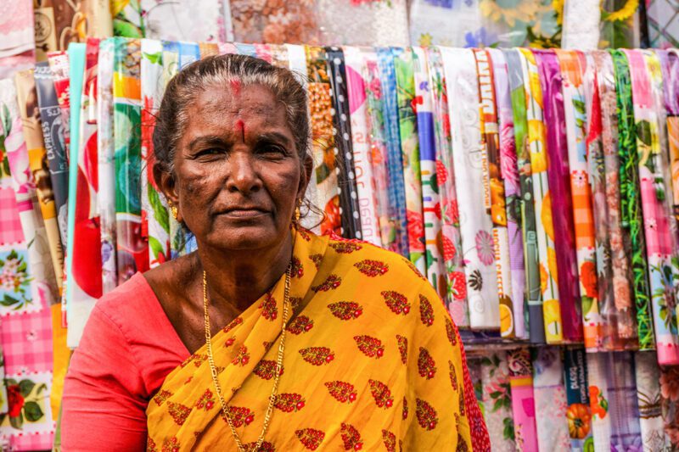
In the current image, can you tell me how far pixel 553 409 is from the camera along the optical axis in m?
2.91

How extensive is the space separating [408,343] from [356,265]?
0.66 feet

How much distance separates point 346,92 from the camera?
2.76 m

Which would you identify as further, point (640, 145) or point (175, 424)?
point (640, 145)

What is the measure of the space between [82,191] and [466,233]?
48.3 inches

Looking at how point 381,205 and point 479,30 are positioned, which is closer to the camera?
point 381,205

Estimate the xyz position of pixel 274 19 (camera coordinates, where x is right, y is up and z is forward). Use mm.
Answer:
(-243, 775, 3135)

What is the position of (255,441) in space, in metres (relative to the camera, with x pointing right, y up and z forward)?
(-0.16, -0.40, 1.55)

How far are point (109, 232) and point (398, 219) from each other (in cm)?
92

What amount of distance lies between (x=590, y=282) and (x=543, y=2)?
46.4 inches

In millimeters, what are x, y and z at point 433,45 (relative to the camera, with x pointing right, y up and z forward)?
(356, 686, 3178)

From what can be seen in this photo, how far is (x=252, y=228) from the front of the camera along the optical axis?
4.93 feet

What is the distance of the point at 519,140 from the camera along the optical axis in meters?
2.79

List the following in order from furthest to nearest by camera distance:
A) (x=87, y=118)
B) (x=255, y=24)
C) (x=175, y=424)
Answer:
(x=255, y=24), (x=87, y=118), (x=175, y=424)

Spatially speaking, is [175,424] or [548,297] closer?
[175,424]

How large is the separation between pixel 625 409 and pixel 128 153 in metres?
1.90

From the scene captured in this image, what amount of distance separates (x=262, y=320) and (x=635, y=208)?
168cm

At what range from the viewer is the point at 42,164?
2.66m

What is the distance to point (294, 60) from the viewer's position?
8.97ft

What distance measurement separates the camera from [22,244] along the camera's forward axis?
2748mm

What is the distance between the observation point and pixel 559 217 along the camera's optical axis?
2.80 metres

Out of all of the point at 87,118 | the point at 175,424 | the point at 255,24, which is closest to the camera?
the point at 175,424

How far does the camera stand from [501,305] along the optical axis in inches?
109
